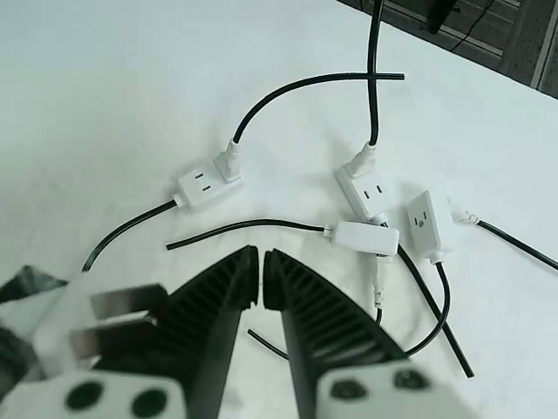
How far from the camera would you say the sockets at [202, 185] is?
Answer: about 33.4 cm
Ranking pixel [451, 58] and pixel [231, 232] by distance from the camera, which comes out farther?
Answer: pixel [451, 58]
I'm wondering how far the sockets at [202, 185] is from pixel [258, 154].
Answer: about 6.0 cm
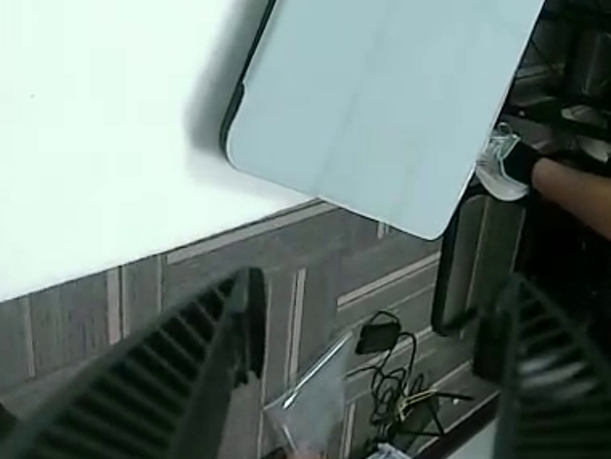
How far from the camera would you say pixel [391, 359] is?
Answer: about 177.6 cm
Ranking pixel [65, 76] and pixel [264, 443] by distance from the camera, which comes out farther?
Answer: pixel [264, 443]
I'm wondering how far pixel [391, 359] is from pixel [147, 292].
Answer: about 80.2 cm
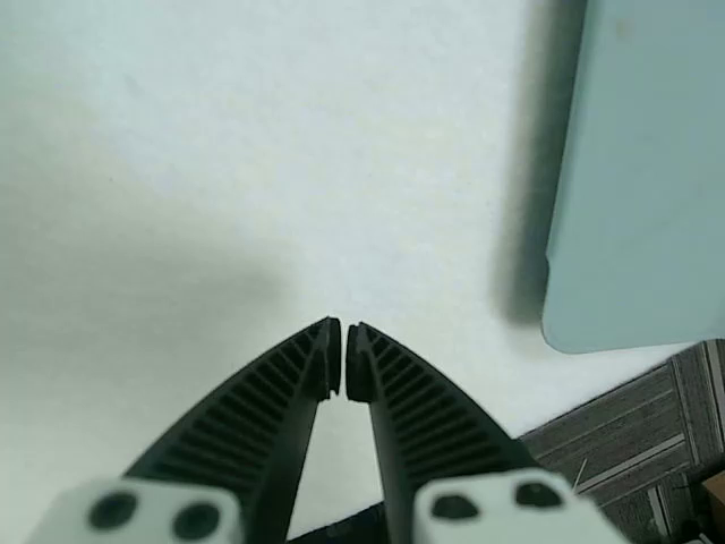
How far from the camera would you say pixel [309, 519] is?
Answer: about 19.0 cm
Ranking pixel [240, 431] and pixel [406, 99] by distance from the camera, which comes out farther?
Answer: pixel [406, 99]
I'm wondering how far the pale panel at [646, 170] is from pixel [276, 371].
Answer: about 12.9 cm
